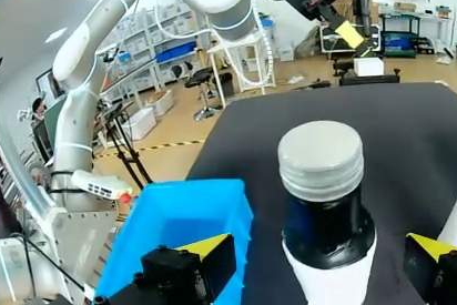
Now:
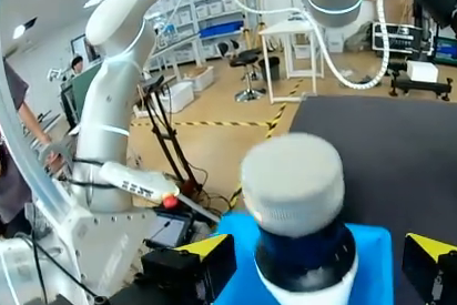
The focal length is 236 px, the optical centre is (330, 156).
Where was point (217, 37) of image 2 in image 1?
[173, 60]
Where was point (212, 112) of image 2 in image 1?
[173, 134]
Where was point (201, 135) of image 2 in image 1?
[165, 157]
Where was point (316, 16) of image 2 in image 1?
[220, 33]
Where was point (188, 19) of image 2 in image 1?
[144, 45]
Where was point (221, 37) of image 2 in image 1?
[176, 59]
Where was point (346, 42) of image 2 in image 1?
[296, 49]
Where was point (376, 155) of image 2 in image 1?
[276, 137]
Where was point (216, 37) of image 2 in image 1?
[172, 60]
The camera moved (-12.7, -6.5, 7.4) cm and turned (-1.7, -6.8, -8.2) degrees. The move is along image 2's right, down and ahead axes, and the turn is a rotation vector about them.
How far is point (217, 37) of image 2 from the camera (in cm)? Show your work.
In image 1: (173, 60)
Lens distortion: too large to triangulate
Estimated depth ≈ 326.4 cm
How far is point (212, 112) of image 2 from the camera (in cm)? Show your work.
In image 1: (173, 134)
Lens distortion: too large to triangulate
Estimated depth ≈ 208.4 cm
